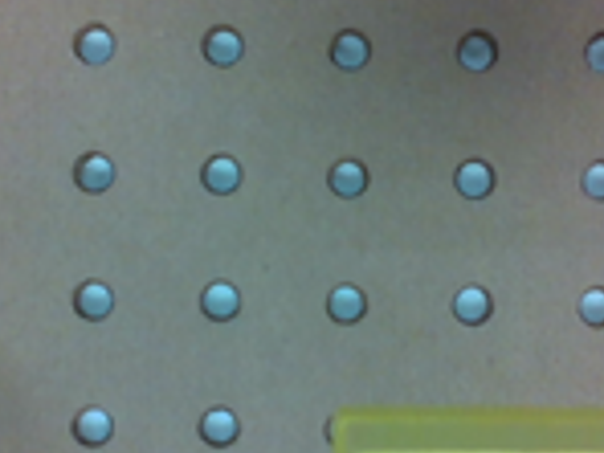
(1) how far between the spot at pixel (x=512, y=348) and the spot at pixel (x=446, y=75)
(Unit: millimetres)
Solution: Best guess: 56 mm.
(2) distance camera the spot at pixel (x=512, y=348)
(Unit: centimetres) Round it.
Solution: I'd say 25 cm.
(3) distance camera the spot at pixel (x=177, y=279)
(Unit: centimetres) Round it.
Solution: Estimated at 25 cm.
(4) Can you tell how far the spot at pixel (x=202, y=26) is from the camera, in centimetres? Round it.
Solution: 25 cm, roughly.
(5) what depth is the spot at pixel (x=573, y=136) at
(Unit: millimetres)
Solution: Depth: 252 mm.
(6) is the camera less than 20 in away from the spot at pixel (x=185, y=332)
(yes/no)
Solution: yes
